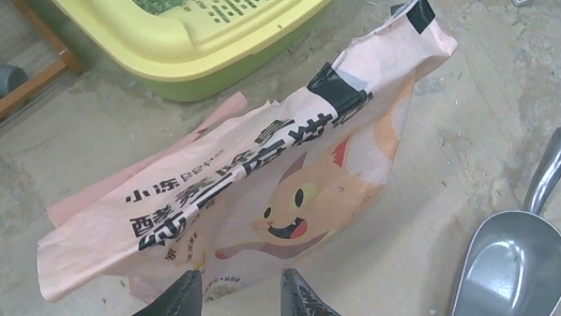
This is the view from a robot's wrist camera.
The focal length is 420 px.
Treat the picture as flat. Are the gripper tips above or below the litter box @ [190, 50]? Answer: below
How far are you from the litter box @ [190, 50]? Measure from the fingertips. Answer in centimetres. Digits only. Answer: 23.5
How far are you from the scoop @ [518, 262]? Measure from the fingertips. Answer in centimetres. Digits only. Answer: 32.4
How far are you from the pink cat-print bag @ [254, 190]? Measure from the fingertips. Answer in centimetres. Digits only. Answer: 10.2
